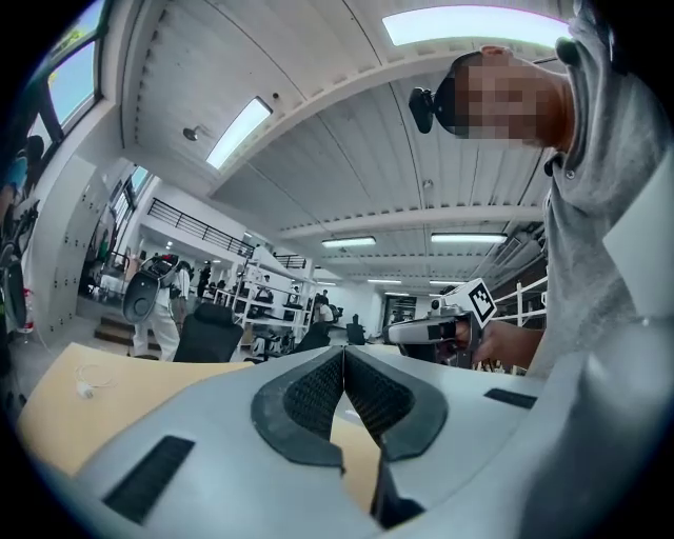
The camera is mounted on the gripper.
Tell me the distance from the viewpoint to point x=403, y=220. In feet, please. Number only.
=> 8
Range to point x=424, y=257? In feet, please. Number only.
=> 13
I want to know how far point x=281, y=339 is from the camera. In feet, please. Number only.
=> 11
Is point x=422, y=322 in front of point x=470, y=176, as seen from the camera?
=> Yep
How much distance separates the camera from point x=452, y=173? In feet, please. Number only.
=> 5
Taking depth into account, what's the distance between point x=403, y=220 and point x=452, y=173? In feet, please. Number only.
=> 3
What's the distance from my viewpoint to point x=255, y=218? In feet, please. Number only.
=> 11
